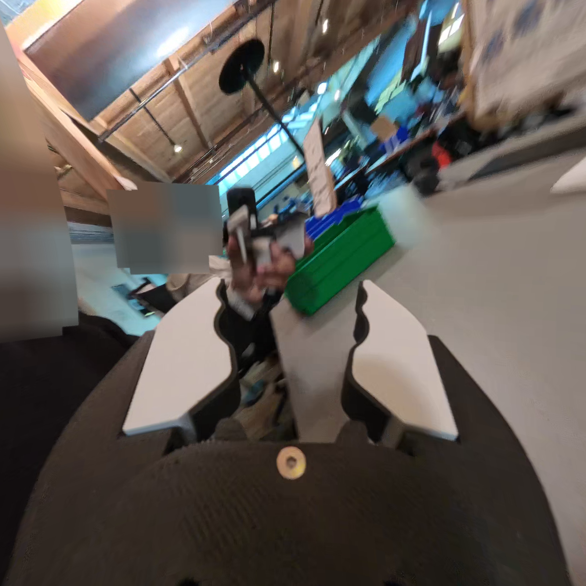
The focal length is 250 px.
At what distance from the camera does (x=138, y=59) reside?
1.897m

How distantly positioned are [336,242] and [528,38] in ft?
1.157

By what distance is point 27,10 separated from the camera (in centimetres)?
157.6

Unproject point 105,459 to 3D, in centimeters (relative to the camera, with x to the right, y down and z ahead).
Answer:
(-4.1, 3.6, 5.4)

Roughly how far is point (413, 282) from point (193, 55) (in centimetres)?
445.8

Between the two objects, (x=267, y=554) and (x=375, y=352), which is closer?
(x=267, y=554)

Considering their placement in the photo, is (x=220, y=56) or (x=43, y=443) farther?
(x=220, y=56)

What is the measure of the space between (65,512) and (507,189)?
60.7 cm

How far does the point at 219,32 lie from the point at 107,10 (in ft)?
6.301

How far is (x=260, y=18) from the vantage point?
3633mm

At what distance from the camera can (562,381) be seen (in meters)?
0.169

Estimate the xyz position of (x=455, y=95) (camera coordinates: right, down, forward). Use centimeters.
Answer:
(119.3, -145.2, 180.9)

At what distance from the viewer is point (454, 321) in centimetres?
27.5

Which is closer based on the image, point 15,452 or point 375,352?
point 375,352

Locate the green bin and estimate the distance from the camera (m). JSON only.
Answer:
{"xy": [342, 263], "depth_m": 0.550}

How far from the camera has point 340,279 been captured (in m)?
0.559

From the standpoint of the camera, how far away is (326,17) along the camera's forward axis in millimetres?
4507

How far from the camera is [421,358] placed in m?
0.081
